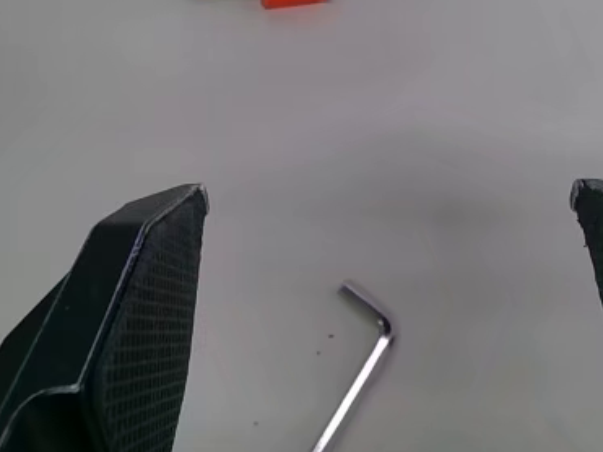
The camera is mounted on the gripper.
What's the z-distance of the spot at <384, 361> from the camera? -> roughly 22.0 cm
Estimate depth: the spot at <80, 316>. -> roughly 6.5 cm
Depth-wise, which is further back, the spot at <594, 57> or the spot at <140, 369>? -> the spot at <594, 57>
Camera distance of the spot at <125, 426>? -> roughly 6.7 cm
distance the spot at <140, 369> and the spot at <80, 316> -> roughly 1.0 cm
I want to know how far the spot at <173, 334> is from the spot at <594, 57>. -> roughly 29.1 cm
